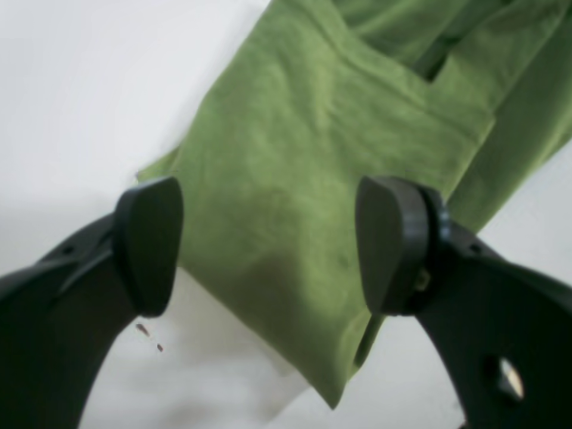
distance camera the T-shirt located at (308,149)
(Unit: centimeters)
19.4 centimeters.

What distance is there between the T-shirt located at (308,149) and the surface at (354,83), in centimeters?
4.6 centimeters.

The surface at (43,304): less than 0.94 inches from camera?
No.

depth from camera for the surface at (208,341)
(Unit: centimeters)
20.1 centimeters.

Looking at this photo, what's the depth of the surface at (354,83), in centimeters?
18.9 centimeters.

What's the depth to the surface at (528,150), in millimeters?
192 millimeters.

